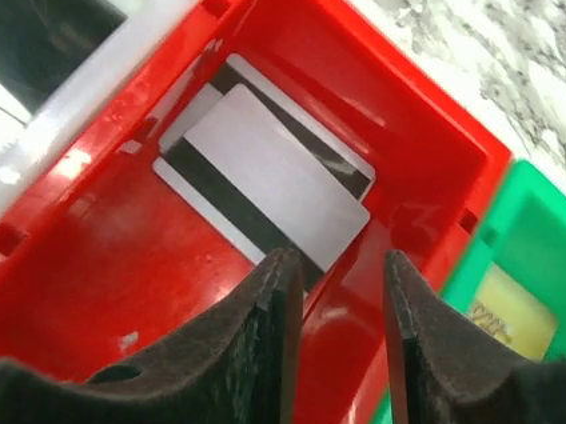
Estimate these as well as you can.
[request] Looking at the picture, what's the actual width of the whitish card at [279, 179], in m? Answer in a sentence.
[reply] Width-wise, the whitish card at [279, 179] comes in at 0.054 m.
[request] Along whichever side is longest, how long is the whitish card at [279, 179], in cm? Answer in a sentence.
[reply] Along its longest axis, the whitish card at [279, 179] measures 8.6 cm.
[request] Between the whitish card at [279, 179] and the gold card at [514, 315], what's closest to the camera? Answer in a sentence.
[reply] Between the whitish card at [279, 179] and the gold card at [514, 315], the one that comes first in depth is the whitish card.
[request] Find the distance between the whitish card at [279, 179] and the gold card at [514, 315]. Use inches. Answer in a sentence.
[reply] The Euclidean distance from the whitish card at [279, 179] to the gold card at [514, 315] measures 5.5 in.
